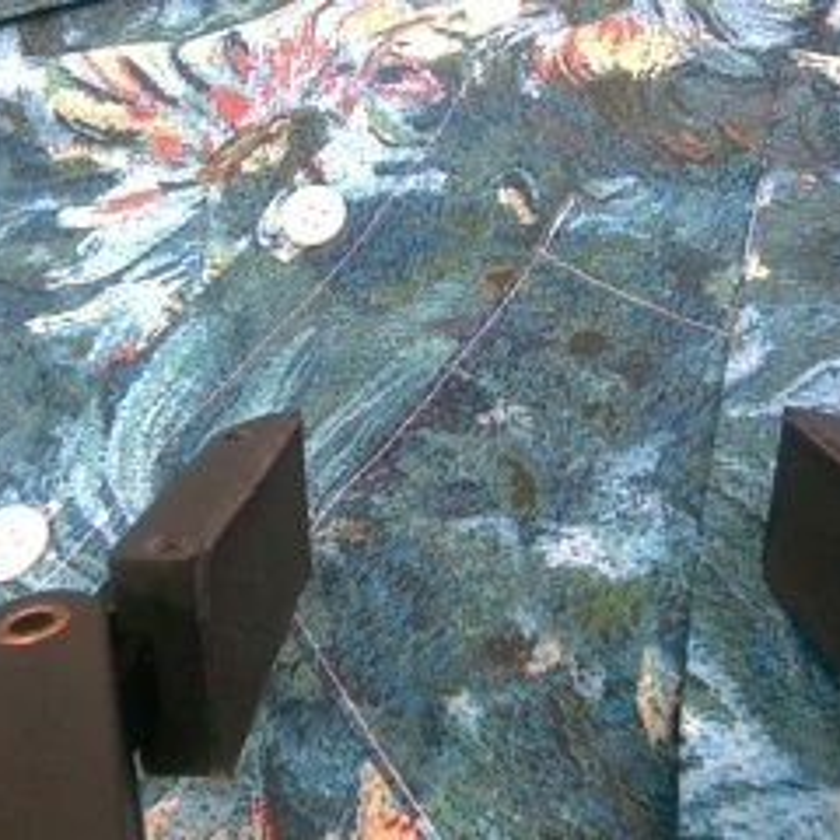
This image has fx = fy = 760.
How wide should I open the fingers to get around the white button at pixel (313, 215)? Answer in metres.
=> about 0.013 m
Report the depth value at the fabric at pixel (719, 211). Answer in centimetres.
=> about 14.4 cm
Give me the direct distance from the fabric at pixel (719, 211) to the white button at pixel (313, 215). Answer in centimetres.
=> about 8.0 cm
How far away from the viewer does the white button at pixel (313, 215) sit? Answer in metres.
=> about 0.155 m
